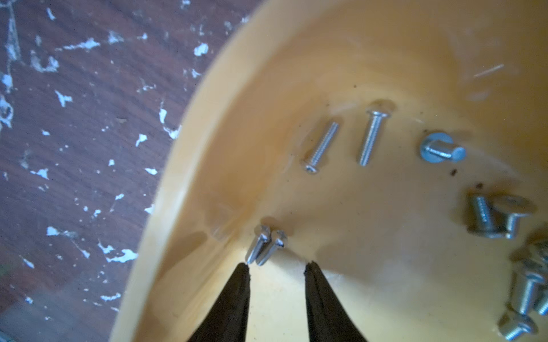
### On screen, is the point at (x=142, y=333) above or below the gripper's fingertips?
Below.

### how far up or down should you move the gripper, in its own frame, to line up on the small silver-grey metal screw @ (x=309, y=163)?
Up: 5.0 cm.

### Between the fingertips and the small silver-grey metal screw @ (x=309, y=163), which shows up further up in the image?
The small silver-grey metal screw @ (x=309, y=163).

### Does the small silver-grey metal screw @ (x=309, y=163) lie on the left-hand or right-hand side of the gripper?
Right.

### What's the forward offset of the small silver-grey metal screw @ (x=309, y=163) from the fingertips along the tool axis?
1.9 cm.

